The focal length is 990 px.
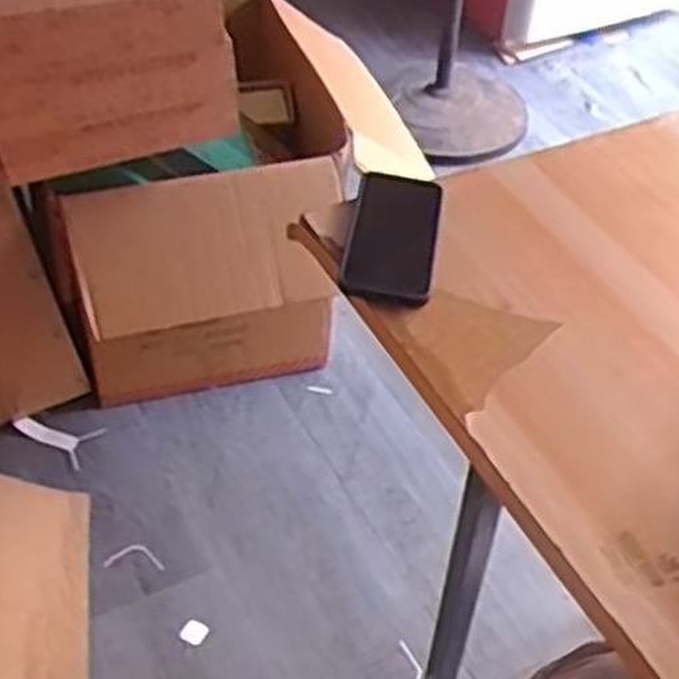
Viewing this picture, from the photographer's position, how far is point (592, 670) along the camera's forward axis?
2.531 ft

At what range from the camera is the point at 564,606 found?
1.47m

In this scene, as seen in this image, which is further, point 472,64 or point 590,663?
point 472,64

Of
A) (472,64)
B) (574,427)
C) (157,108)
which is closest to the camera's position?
(574,427)

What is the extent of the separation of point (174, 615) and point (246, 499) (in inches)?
9.17

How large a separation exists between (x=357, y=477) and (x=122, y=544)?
0.41 metres

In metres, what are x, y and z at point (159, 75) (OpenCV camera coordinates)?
(-0.232, -0.340, 1.311)

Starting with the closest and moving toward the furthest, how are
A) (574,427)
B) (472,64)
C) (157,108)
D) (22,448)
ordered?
(574,427)
(157,108)
(22,448)
(472,64)

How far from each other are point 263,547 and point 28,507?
0.36 metres

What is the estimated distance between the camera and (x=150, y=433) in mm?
1712

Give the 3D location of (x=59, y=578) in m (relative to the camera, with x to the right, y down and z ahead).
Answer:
(-0.410, 0.350, 1.450)

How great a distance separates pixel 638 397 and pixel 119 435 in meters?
1.13

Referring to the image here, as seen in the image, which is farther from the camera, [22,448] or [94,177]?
[22,448]

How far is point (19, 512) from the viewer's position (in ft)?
4.95

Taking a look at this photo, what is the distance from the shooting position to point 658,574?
64.3cm

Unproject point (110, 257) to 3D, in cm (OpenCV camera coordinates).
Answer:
(-32.8, -11.6, 144.1)

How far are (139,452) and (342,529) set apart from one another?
376 millimetres

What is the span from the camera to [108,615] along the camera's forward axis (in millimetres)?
1437

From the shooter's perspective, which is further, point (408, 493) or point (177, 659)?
point (408, 493)

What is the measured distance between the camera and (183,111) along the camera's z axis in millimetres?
1368

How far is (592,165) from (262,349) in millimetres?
890

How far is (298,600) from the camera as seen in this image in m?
1.48

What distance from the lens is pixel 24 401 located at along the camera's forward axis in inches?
63.71
